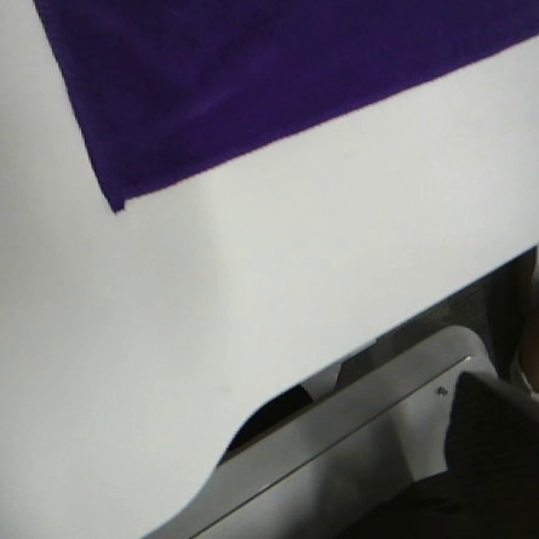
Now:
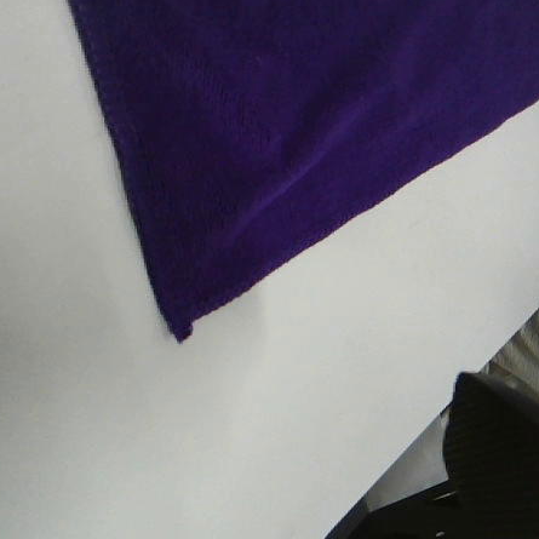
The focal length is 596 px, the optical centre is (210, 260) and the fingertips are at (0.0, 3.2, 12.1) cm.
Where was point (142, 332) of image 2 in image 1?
[86, 203]
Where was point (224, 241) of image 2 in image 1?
[151, 144]
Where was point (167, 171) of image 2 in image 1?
[100, 89]
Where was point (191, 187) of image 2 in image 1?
[121, 101]
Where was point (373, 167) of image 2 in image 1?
[296, 101]
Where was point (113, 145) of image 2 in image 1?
[59, 69]
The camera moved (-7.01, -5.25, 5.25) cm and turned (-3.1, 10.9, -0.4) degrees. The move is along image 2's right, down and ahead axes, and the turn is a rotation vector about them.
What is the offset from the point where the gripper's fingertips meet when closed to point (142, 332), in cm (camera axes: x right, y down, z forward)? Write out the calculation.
In image 1: (86, 203)
Lens distortion: small
With the camera's turn undone = (86, 203) rotated by (3.1, -10.9, 0.4) degrees = (-40, 164)
Parallax in x = -40 − 142 = -182 px
Pixels from centre = -40 − 210 = -250 px
Depth = (focal length × move right − pixels from centre × move ahead) ÷ parallax = (596 × (-7.01) − (-250) × 5.25) ÷ (-182) = (-4177.96 − (-1312.5)) ÷ (-182) = -2865.46 ÷ (-182) = 15.7 cm
Right of the camera = (x − centre x) × depth ÷ focal length = (142 − 210) × 15.7 ÷ 596 = -1.8 cm
Down from the camera = (y − centre y) × depth ÷ focal length = (332 − 260) × 15.7 ÷ 596 = 1.9 cm
From the fingertips = (right, down, depth) − fingertips = (-1.8, 1.9, 15.7) − (0.0, 3.2, 12.1) = (-1.8, -1.3, 3.6) cm
Between the fingers? no
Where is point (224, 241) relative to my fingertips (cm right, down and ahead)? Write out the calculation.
In image 1: (151, 144)
Lens distortion: small
With the camera's turn undone = (151, 144) rotated by (3.1, -10.9, 0.4) degrees = (32, 104)
Parallax in x = 32 − 224 = -192 px
Pixels from centre = 32 − 210 = -178 px
Depth = (focal length × move right − pixels from centre × move ahead) ÷ parallax = (596 × (-7.01) − (-178) × 5.25) ÷ (-192) = (-4177.96 − (-934.5)) ÷ (-192) = -3243.46 ÷ (-192) = 16.9 cm
Right of the camera = (x − centre x) × depth ÷ focal length = (224 − 210) × 16.9 ÷ 596 = 0.4 cm
Down from the camera = (y − centre y) × depth ÷ focal length = (241 − 260) × 16.9 ÷ 596 = -0.5 cm
From the fingertips = (right, down, depth) − fingertips = (0.4, -0.5, 16.9) − (0.0, 3.2, 12.1) = (0.4, -3.7, 4.8) cm
Between the fingers? no
